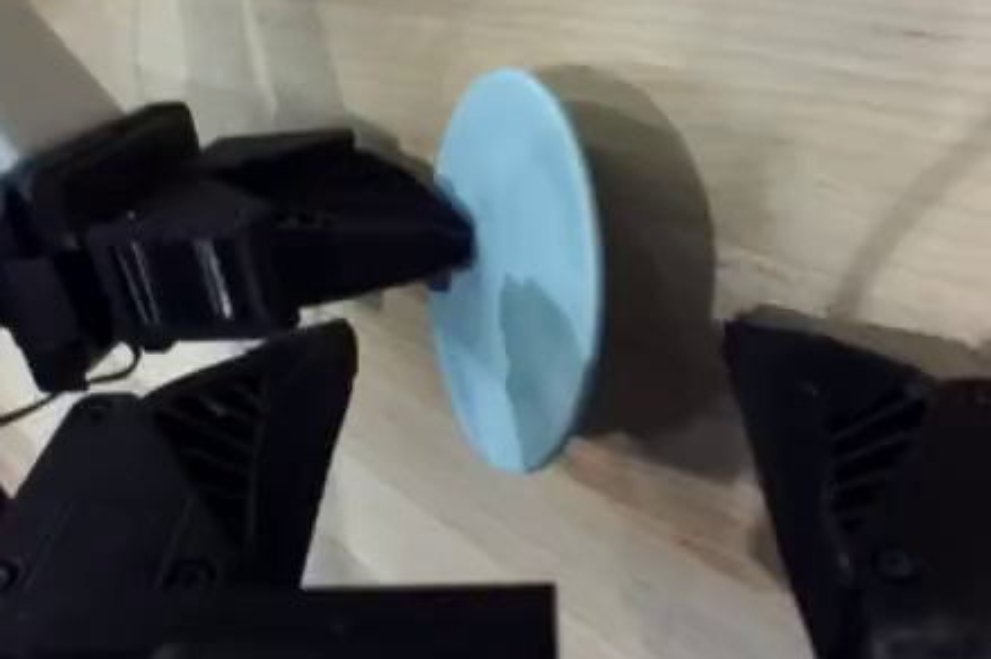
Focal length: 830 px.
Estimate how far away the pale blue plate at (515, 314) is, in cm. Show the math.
True span: about 10.9 cm
Edge pixels: (515, 71), (515, 470)
Apparent span = 470 - 71 = 399 px
Distance from the camera = focal length * true span / apparent span = 830 * 10.9 / 399 = 22.7 cm
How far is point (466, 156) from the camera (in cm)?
25.9
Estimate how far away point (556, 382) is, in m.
0.210
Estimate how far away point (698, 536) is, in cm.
23.5
